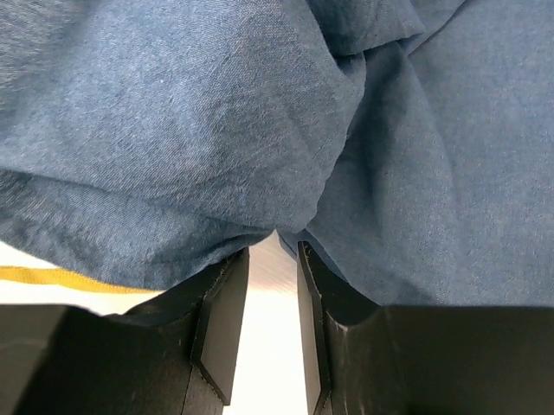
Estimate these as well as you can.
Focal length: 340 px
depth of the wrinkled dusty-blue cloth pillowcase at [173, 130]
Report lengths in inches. It's roughly 3.6 inches from the lens.
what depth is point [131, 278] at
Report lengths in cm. 10.5 centimetres.
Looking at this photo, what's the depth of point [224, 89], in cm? Approximately 9.2 centimetres.
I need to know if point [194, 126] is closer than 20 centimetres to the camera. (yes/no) yes
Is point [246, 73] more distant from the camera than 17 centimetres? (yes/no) no
